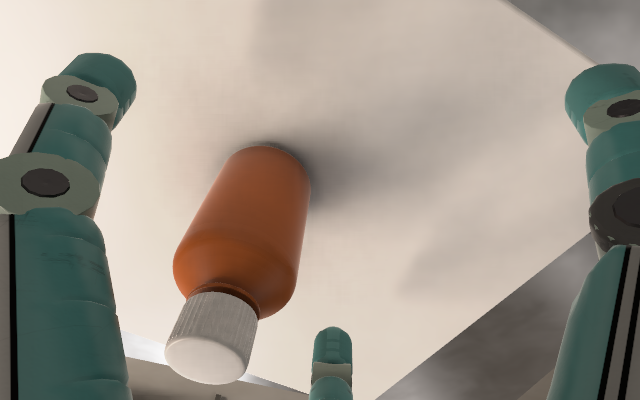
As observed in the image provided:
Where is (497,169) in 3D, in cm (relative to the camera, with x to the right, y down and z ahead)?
(8.1, -1.4, 17.1)

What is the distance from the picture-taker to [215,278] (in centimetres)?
11.8

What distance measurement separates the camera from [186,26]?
145 millimetres

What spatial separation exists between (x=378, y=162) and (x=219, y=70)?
79 millimetres

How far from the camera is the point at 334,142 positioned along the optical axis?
169 mm

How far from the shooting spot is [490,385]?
51.8cm

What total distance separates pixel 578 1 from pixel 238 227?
0.907ft

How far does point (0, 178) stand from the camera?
0.065 meters

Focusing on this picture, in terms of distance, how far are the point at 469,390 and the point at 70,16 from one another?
1.957 feet

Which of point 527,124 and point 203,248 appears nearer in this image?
point 203,248

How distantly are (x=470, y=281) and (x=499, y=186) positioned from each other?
0.064 m

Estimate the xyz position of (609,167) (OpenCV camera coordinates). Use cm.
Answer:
(5.9, -0.7, 7.6)

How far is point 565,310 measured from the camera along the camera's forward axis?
1.387ft

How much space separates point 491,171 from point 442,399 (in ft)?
1.617

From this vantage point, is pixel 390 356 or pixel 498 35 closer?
pixel 498 35

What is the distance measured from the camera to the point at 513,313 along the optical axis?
0.432 metres

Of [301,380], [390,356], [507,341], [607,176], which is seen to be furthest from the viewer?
[507,341]

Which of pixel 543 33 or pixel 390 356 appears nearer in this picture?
pixel 543 33

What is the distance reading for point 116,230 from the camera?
20.9cm

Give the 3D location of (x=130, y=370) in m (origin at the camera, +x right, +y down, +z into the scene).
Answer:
(-1.159, 1.042, 2.301)

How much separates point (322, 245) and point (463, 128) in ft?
0.304

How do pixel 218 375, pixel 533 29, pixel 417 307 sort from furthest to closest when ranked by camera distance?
pixel 417 307 → pixel 533 29 → pixel 218 375

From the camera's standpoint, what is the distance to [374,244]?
0.202 meters
